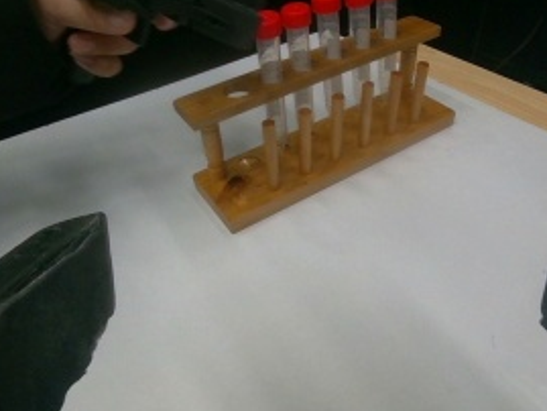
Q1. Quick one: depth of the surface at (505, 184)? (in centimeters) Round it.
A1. Approximately 35cm

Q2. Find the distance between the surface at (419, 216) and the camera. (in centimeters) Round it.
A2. Approximately 33cm

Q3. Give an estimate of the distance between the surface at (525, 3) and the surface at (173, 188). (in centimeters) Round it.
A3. Approximately 138cm

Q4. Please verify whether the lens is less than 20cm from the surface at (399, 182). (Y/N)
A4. N

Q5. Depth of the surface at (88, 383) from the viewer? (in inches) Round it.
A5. Approximately 10in

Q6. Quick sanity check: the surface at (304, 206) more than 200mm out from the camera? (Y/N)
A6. Y

